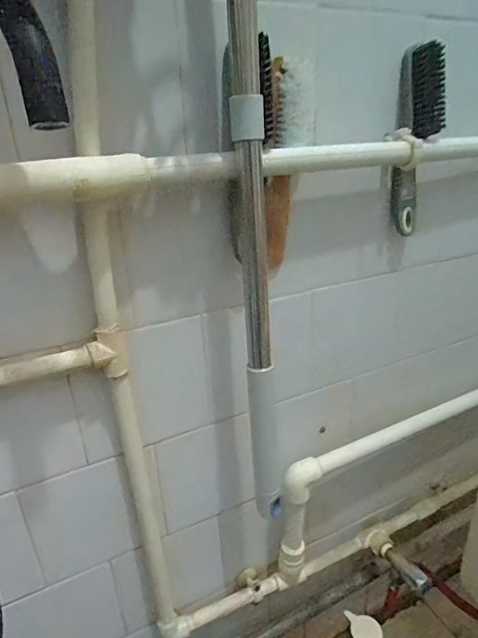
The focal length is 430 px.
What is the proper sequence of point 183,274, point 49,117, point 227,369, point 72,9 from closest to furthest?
point 49,117 → point 72,9 → point 183,274 → point 227,369

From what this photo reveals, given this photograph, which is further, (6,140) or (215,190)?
(215,190)

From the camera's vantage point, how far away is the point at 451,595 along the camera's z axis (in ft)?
2.17

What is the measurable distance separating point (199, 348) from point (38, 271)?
0.635 ft

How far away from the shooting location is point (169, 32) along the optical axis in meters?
0.38

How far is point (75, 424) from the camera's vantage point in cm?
46.8

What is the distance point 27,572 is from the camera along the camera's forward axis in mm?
497

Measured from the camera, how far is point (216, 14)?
39.2cm

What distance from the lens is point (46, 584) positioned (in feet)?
1.67

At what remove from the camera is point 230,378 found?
539 millimetres

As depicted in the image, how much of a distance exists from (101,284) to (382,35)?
418 mm

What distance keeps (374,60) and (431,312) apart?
833 mm

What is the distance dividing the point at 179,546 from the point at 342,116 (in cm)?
58.9

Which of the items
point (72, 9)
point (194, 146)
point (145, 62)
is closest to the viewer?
point (72, 9)

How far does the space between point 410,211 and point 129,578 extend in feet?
1.99

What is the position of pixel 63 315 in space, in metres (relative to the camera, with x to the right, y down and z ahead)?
(-0.170, -0.004, 0.419)

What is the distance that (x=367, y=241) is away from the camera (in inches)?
23.41

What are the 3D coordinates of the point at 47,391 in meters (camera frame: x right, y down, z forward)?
(-0.197, 0.075, 0.443)

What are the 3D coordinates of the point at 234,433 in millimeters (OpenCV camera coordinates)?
(-6, 155, 584)

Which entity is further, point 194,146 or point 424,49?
point 424,49

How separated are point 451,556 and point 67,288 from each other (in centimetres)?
82.6

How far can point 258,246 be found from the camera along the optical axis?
41.5 cm
